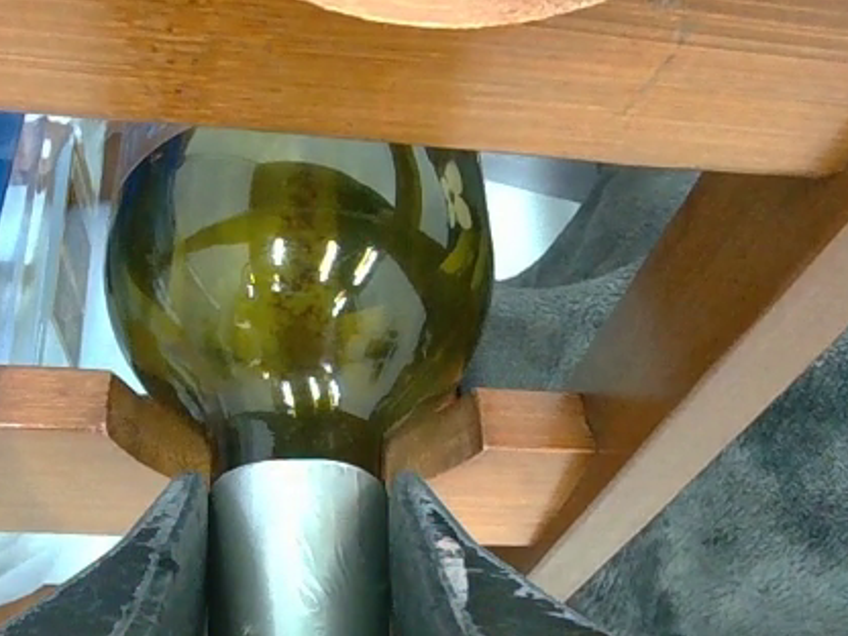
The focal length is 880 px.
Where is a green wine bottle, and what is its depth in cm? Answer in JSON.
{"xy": [296, 245], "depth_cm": 12.6}
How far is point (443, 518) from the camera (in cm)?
12.0
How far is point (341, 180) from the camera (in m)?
0.128
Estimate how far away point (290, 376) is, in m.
0.128
